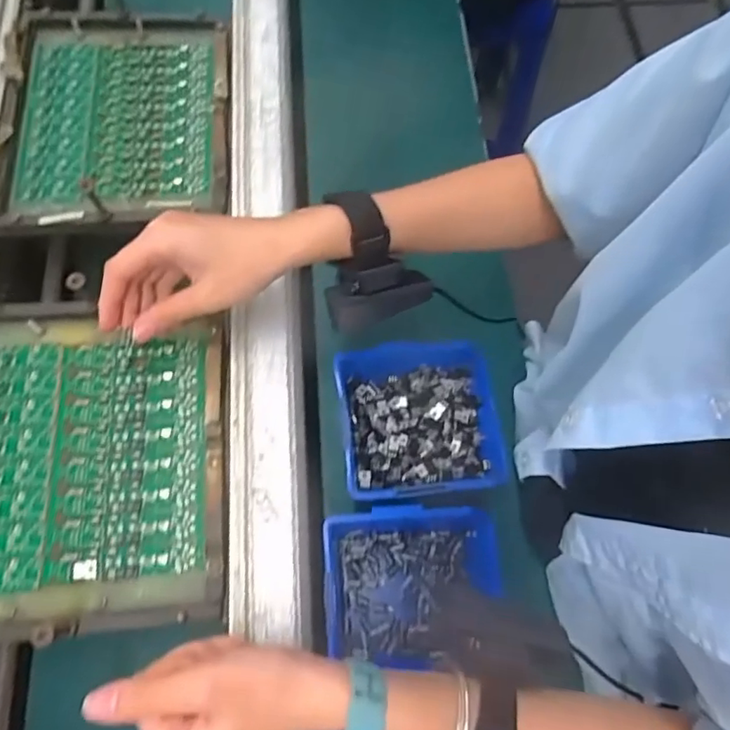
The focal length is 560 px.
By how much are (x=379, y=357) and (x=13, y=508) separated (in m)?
0.281

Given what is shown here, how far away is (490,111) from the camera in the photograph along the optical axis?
1166 millimetres

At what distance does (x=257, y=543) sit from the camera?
1.162 feet

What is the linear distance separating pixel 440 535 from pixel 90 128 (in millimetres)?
444

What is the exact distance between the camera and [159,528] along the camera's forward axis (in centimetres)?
36.3

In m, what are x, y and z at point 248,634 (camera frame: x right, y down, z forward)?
(-0.070, 0.163, 0.338)

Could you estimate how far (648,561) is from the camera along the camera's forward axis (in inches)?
11.36

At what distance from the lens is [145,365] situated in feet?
1.317

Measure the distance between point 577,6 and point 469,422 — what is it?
1.634 m

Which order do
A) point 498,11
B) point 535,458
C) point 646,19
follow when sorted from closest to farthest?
1. point 535,458
2. point 498,11
3. point 646,19

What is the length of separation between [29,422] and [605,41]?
1920 millimetres

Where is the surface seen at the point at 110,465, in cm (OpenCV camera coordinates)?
(-17.0, 6.7, 37.5)

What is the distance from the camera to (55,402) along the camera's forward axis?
38.9 cm

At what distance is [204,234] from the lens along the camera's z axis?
33.6cm

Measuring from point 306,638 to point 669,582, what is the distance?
8.25 inches

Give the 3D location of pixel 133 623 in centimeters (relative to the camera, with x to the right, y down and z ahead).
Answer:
(-14.0, 15.6, 33.8)

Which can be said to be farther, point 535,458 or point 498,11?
point 498,11

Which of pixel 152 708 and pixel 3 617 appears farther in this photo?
pixel 3 617

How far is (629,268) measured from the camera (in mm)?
314

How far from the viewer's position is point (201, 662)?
10.89 inches

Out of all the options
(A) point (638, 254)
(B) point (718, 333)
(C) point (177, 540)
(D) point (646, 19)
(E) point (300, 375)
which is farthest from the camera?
(D) point (646, 19)

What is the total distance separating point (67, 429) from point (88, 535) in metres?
0.073

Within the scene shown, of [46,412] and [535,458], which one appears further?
[535,458]
